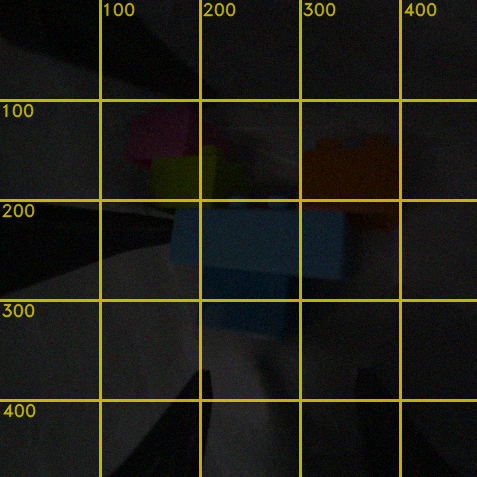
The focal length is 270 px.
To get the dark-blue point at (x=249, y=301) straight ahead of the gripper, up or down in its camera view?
Up.

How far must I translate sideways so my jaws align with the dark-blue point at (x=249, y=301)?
Left 0.009 m.

